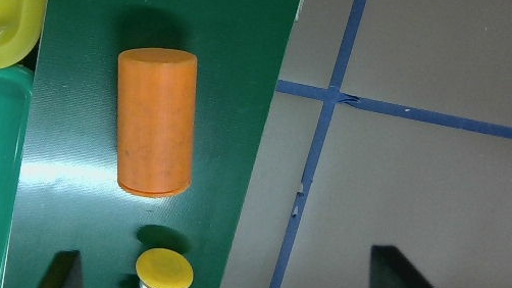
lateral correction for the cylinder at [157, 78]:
left
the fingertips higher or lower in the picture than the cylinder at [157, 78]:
lower
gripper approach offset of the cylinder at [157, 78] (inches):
4
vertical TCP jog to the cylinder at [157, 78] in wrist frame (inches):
up 2
